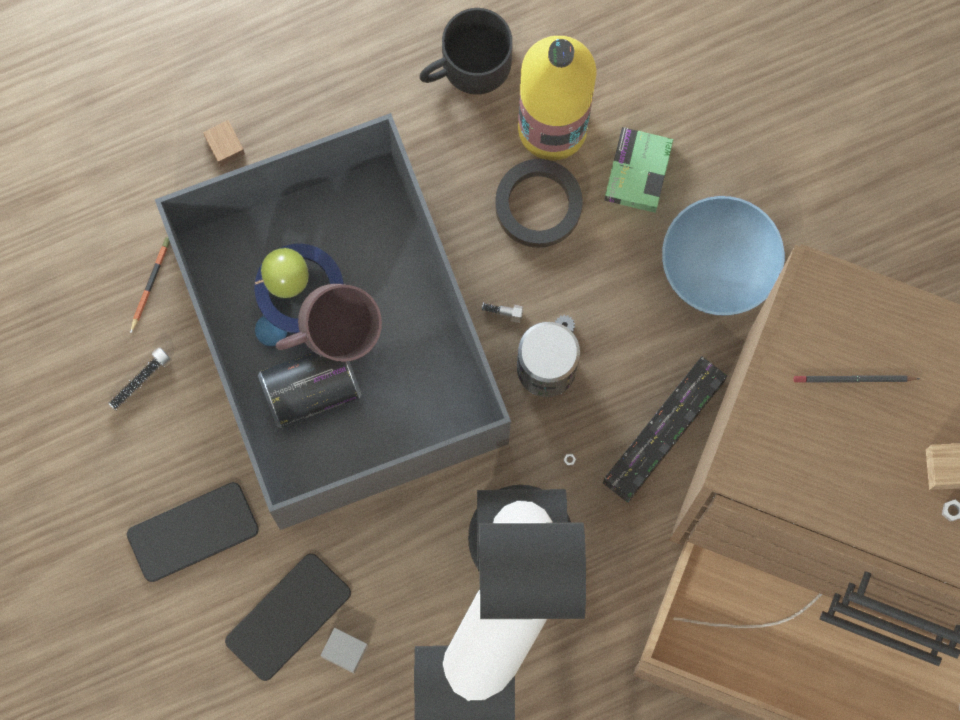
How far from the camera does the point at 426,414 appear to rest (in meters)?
3.176

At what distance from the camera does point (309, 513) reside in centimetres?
310.9

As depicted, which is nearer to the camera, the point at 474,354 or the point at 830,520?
the point at 830,520

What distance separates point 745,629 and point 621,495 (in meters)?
0.221

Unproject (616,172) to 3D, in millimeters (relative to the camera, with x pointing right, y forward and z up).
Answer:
(170, 3211, 234)

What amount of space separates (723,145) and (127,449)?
0.837 meters

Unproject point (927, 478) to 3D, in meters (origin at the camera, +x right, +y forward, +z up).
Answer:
(0.469, 2.693, -0.124)

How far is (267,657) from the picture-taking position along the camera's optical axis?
10.214ft

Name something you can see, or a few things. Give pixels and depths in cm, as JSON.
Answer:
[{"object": "mug", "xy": [474, 52], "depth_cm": 326.4}, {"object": "bottle", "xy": [556, 97], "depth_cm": 300.0}]

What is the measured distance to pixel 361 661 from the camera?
3.121 metres

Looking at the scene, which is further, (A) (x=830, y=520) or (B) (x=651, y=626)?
(B) (x=651, y=626)

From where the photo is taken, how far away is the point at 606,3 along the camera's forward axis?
3281mm

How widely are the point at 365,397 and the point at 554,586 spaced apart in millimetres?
688

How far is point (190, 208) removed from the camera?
10.257 ft

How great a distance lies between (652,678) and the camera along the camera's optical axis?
9.997ft

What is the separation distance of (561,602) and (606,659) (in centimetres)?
58.1

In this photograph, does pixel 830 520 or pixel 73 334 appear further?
pixel 73 334

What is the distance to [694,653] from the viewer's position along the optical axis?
122.44 inches
